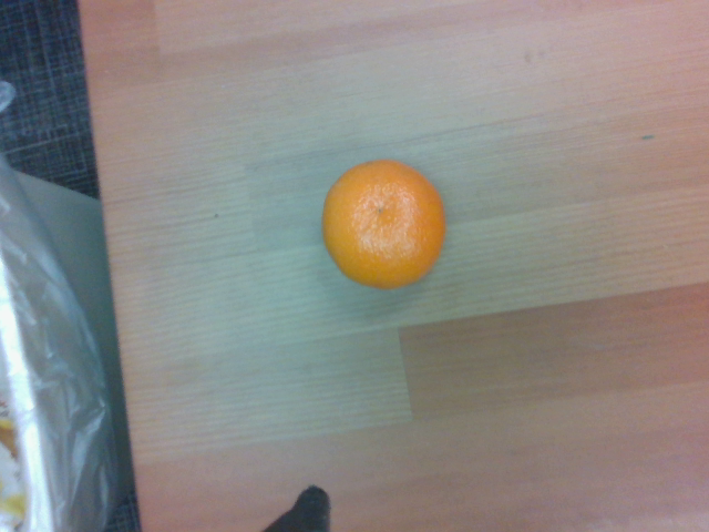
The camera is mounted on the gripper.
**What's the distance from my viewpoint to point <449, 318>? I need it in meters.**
0.311 meters

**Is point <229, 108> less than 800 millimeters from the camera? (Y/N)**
Y

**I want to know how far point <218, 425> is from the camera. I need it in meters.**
0.310 meters

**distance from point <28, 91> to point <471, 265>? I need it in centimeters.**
102.5 centimeters

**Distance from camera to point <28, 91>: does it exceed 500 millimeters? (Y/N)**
Y

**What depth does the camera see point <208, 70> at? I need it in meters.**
0.323 meters

